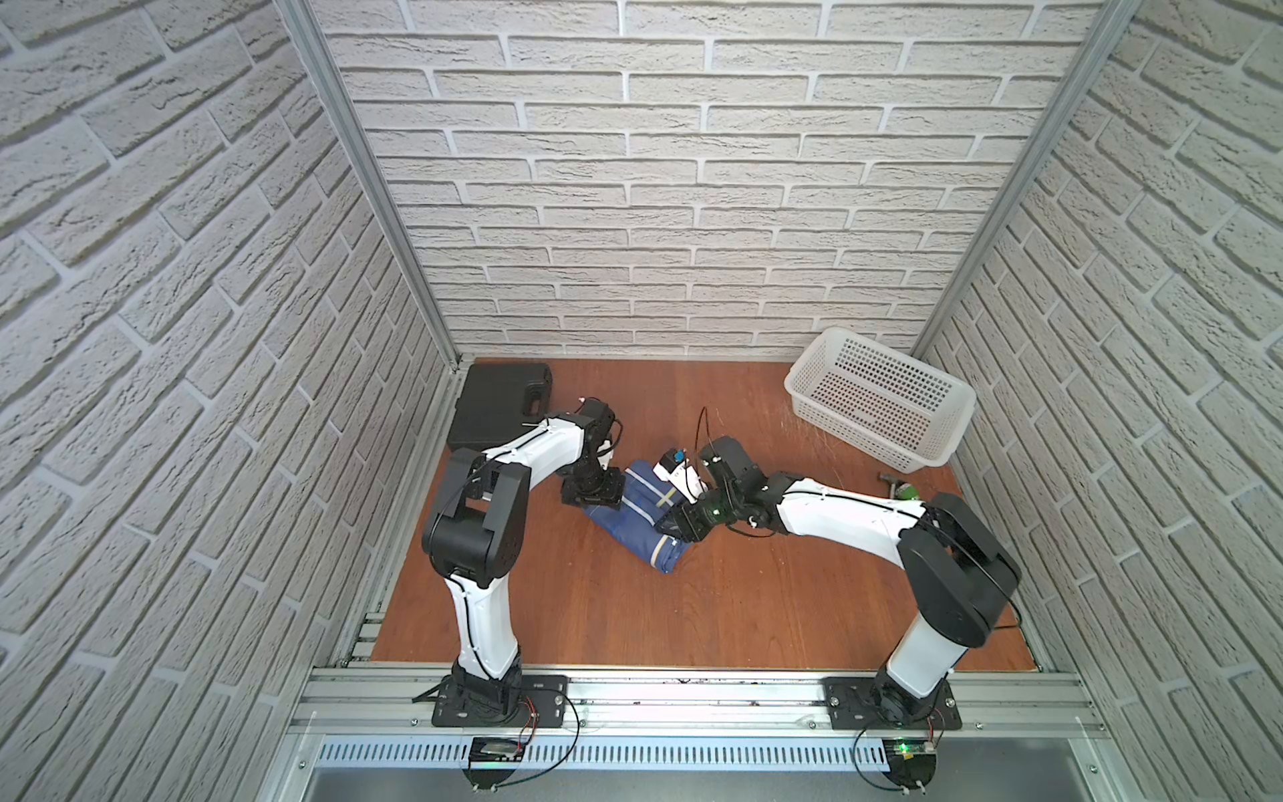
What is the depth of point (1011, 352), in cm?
92.5
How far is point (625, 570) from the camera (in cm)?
89.0
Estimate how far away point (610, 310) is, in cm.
115.9
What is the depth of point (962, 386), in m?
1.05
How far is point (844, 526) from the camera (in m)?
0.56
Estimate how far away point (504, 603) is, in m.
0.61
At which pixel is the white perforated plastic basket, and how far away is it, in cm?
(902, 412), 112.0 cm
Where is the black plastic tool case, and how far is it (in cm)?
(495, 398), 107.1 cm
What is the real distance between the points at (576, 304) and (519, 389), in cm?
24.3
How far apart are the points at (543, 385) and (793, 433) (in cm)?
57.8
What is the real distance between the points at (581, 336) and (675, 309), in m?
0.25
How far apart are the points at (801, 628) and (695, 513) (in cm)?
28.5
